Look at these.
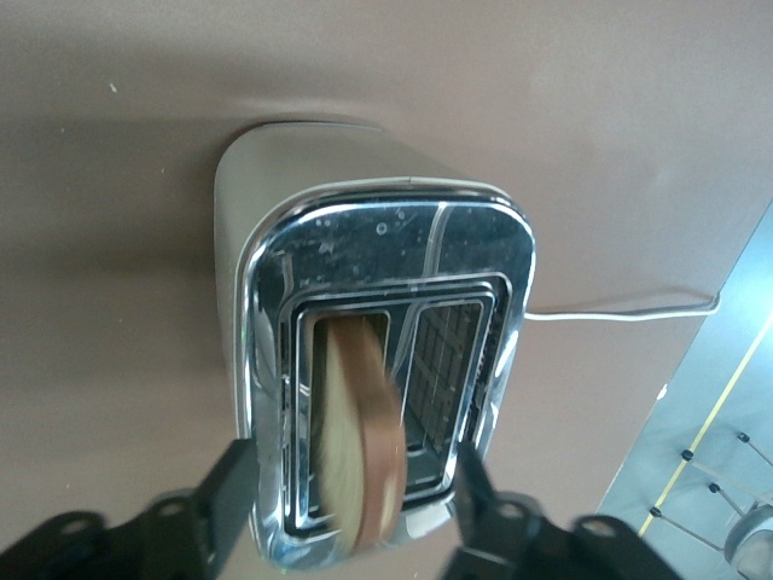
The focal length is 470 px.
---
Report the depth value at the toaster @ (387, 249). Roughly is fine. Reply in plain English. The camera sees the toaster @ (387, 249) at a depth of 206 mm.
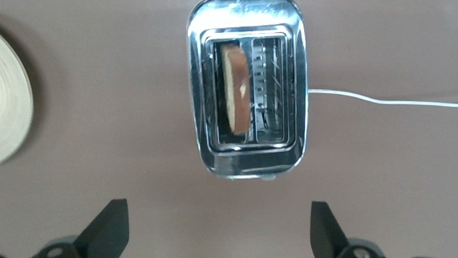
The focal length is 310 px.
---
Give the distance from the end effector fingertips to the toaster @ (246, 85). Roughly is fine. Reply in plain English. The gap from the gripper tips to the toaster @ (246, 85) is around 200 mm.
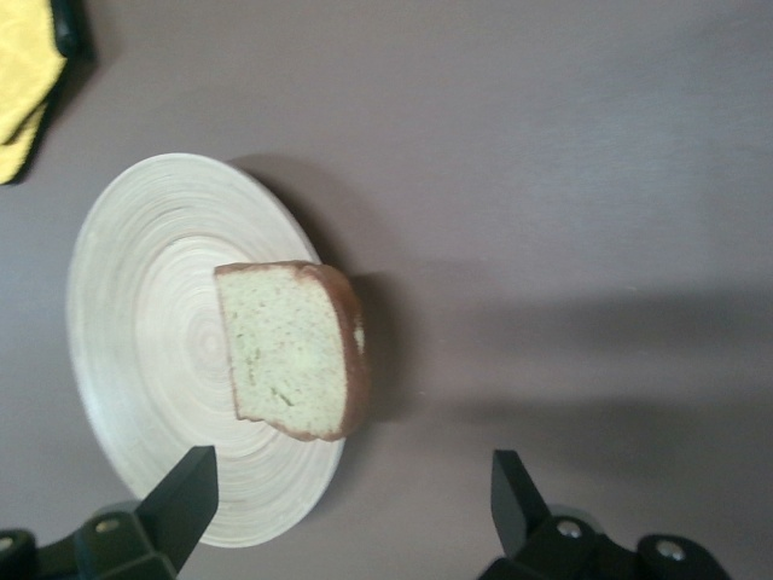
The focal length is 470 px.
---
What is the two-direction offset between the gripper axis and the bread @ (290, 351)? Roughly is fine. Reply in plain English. In the wrist camera view, aligning the jaws with the bread @ (290, 351) takes a move of 48 mm left and 10 mm up.
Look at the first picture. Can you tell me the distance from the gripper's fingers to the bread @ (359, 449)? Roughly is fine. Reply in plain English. Measured at the fingertips, my distance to the bread @ (359, 449) is 44 mm.
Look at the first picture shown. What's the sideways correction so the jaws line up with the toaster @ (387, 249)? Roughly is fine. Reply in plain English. The TCP must translate sideways to align with the toaster @ (387, 249), by 10 mm right.
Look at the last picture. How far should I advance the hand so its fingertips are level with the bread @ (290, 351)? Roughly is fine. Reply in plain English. The remaining forward travel before the fingers are even with the bread @ (290, 351) is 120 mm.
